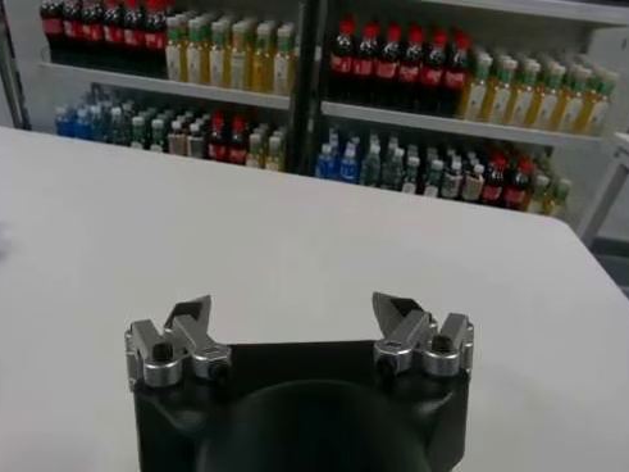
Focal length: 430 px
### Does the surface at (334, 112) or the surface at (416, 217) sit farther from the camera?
the surface at (334, 112)

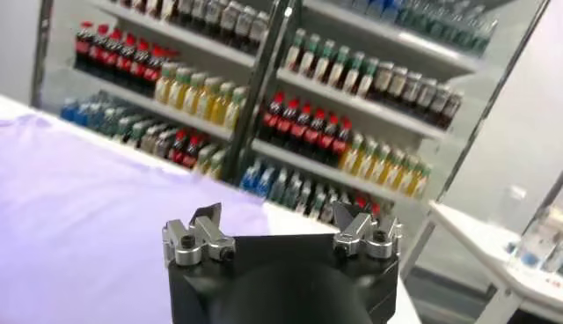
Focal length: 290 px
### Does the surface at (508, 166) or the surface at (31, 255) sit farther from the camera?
the surface at (508, 166)

